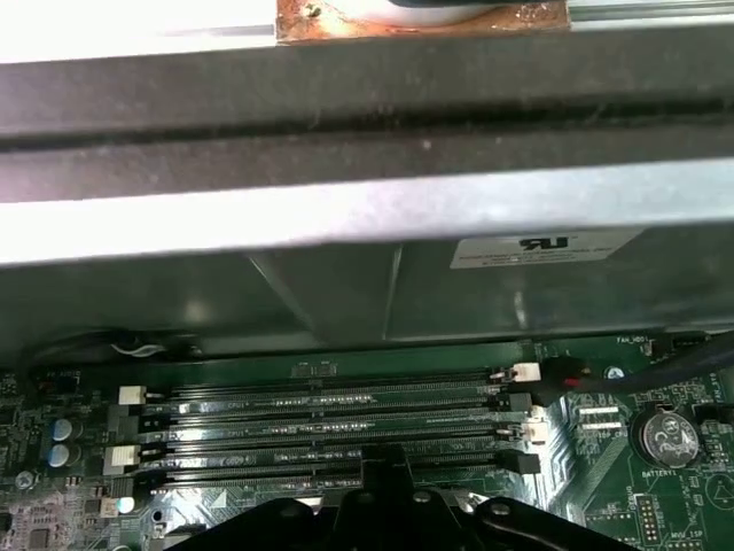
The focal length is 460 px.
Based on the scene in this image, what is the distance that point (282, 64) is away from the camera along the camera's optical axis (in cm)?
3.9

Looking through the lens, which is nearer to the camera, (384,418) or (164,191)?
(164,191)

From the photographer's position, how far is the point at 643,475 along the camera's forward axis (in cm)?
16.9

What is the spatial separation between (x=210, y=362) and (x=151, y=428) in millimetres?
31

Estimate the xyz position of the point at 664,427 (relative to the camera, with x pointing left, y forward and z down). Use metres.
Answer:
(-0.111, 0.168, 0.055)

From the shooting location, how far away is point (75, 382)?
0.591 feet

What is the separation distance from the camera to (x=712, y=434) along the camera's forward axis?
173mm

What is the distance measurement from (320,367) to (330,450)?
31 millimetres

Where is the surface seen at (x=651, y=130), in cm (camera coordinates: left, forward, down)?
(-2.5, 3.9, -1.3)

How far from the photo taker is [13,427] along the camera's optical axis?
176 mm

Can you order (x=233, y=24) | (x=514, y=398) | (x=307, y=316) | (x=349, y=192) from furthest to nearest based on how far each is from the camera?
1. (x=233, y=24)
2. (x=514, y=398)
3. (x=307, y=316)
4. (x=349, y=192)

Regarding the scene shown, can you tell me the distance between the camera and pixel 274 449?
0.563ft

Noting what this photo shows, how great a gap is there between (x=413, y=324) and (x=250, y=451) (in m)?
0.081

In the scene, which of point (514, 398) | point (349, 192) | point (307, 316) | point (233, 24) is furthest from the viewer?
point (233, 24)

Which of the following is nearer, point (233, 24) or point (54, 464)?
point (54, 464)

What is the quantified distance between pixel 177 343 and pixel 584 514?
0.539ft

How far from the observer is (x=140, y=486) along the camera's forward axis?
16.2 centimetres

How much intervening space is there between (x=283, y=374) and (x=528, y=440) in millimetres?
93

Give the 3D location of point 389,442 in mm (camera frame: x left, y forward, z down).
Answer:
(-8, 172, 61)

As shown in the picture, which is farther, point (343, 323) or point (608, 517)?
point (608, 517)

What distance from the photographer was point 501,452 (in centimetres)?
16.8

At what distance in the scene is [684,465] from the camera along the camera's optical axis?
16.5 centimetres

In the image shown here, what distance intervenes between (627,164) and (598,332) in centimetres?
16.2
